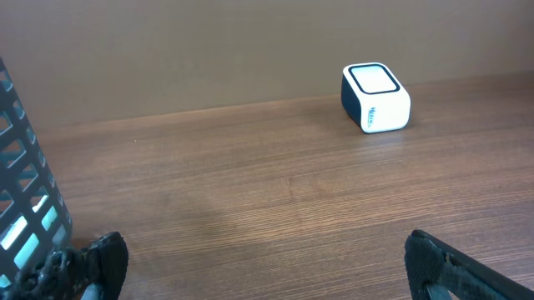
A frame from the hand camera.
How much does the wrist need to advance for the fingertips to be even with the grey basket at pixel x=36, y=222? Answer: 9.6 cm
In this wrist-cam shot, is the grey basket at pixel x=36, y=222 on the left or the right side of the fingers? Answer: Left
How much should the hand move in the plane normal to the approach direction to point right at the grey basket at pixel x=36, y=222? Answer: 18.5 cm left; 7.4 cm down
